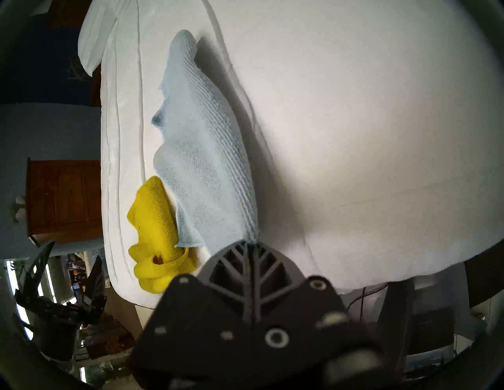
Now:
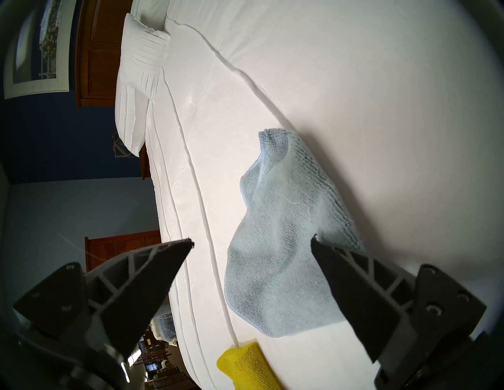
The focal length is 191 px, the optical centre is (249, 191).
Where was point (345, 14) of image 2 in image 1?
out of view
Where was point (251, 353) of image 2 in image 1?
[153, 180]
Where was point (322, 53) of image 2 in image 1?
out of view
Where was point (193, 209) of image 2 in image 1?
[132, 102]
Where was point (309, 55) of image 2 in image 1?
out of view
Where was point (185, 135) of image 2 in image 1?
[140, 40]
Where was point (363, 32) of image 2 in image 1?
out of view
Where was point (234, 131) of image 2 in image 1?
[178, 22]
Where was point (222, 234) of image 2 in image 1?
[151, 106]
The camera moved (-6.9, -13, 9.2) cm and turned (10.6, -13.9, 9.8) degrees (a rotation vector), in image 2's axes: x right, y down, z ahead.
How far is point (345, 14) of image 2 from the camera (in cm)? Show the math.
Same point in image 1: out of view, so can't triangulate
Depth ≈ 11.6 cm
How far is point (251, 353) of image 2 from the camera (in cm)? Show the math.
Same point in image 1: (153, 180)
Lens distortion: too large to triangulate
Depth ≈ 19.6 cm
